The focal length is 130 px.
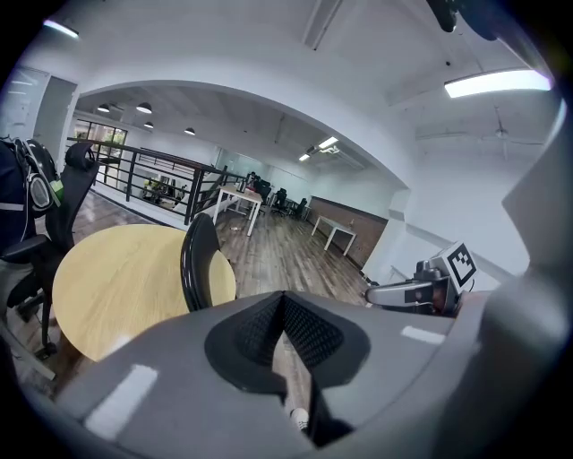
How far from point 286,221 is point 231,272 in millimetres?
4673

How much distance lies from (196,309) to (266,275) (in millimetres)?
1554

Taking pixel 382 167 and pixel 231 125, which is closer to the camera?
pixel 382 167

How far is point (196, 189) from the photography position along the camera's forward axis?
1.767 m

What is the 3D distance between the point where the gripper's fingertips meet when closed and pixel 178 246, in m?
0.546

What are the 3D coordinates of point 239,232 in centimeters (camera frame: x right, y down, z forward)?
(-84.2, 13.4, 257.0)

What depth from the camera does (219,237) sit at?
210.3 centimetres

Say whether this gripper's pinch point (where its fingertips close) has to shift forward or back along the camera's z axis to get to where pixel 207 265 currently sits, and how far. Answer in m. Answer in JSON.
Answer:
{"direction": "forward", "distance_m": 0.284}

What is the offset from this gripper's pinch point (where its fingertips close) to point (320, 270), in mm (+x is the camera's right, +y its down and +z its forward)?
(680, 764, 2248)

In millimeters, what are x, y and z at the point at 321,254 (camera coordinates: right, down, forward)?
(963, 696, 3194)

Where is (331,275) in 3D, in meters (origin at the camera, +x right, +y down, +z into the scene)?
(0.900, 0.914, 2.305)

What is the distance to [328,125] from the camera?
156.5 centimetres

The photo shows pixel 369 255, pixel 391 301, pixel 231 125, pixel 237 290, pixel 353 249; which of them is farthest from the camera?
pixel 231 125

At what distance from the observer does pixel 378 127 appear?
165.6cm

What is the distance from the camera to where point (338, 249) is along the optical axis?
4.068 meters

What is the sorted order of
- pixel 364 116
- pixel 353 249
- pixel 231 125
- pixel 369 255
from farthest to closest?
1. pixel 231 125
2. pixel 353 249
3. pixel 369 255
4. pixel 364 116

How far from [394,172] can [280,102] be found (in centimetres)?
214.6

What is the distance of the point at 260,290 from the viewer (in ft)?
4.541

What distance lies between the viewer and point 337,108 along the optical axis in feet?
4.957

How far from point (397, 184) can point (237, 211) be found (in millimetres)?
3882

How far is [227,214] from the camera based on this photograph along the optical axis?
329.6 cm

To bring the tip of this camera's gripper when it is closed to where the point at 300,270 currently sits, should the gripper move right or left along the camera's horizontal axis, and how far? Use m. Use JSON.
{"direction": "right", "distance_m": 0.281}

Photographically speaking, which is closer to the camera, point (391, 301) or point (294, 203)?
point (391, 301)

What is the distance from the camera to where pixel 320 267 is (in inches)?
97.68

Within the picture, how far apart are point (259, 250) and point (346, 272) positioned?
1911 millimetres

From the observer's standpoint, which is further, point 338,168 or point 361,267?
point 338,168

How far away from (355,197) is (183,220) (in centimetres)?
449.4
